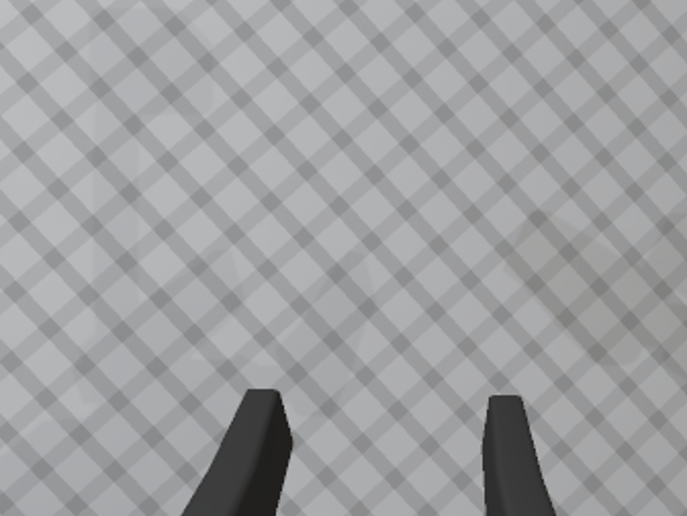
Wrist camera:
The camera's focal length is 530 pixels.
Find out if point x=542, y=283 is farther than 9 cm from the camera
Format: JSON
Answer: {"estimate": true}
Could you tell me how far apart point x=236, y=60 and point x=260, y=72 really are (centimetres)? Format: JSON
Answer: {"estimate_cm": 1.2}
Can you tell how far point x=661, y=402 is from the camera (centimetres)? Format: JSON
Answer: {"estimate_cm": 21.2}
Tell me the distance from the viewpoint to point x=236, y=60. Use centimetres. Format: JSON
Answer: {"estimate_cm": 26.3}
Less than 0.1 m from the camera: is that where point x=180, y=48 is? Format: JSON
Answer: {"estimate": false}
